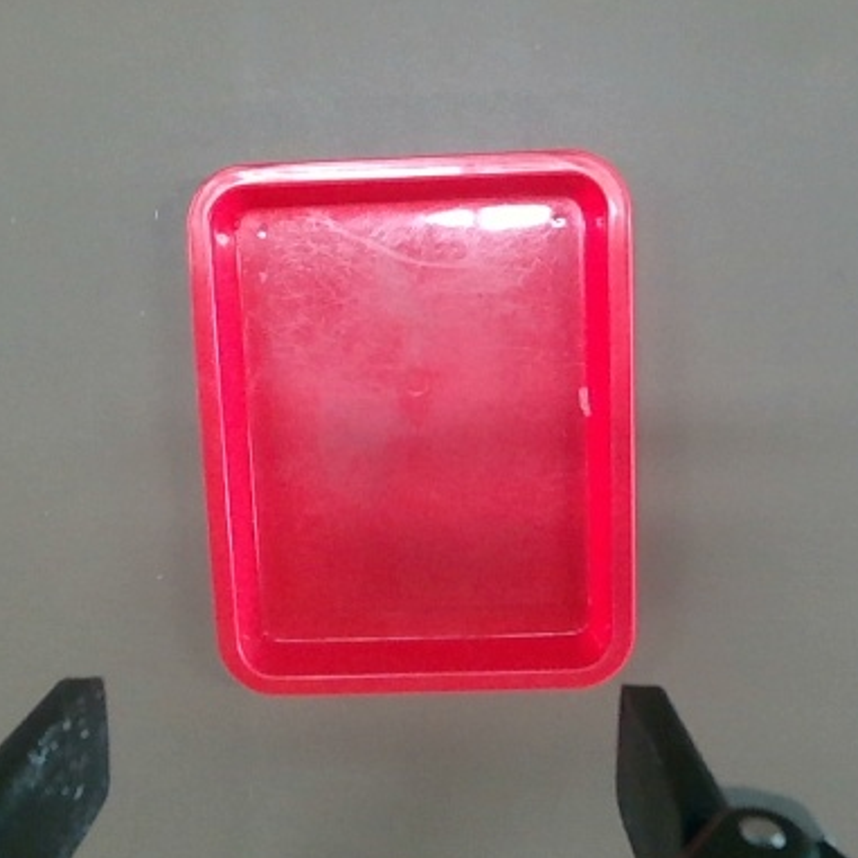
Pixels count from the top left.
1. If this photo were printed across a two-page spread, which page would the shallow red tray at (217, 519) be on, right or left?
Left
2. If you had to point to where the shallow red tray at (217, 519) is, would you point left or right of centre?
Left
